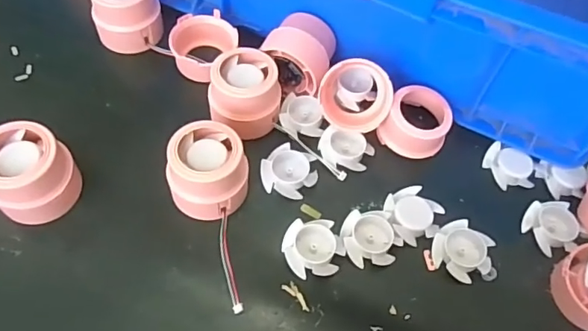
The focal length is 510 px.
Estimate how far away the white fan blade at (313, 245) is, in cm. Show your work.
Opposite edges: (300, 219), (300, 278)
Real size ≈ 4.0 cm
Apparent size = 278 − 219 = 59 px
Distance = focal length × real size / apparent size = 510 × 4.0 / 59 = 34.6 cm
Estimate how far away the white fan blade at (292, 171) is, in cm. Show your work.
Opposite edges: (259, 173), (318, 173)
Real size ≈ 4.2 cm
Apparent size = 318 − 259 = 59 px
Distance = focal length × real size / apparent size = 510 × 4.2 / 59 = 36.3 cm
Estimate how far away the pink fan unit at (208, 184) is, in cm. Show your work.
Opposite edges: (207, 120), (207, 221)
Real size ≈ 6.8 cm
Apparent size = 221 − 120 = 101 px
Distance = focal length × real size / apparent size = 510 × 6.8 / 101 = 34.3 cm
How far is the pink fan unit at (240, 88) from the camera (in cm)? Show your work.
Opposite edges: (244, 47), (244, 140)
Real size ≈ 7.0 cm
Apparent size = 140 − 47 = 93 px
Distance = focal length × real size / apparent size = 510 × 7.0 / 93 = 38.4 cm
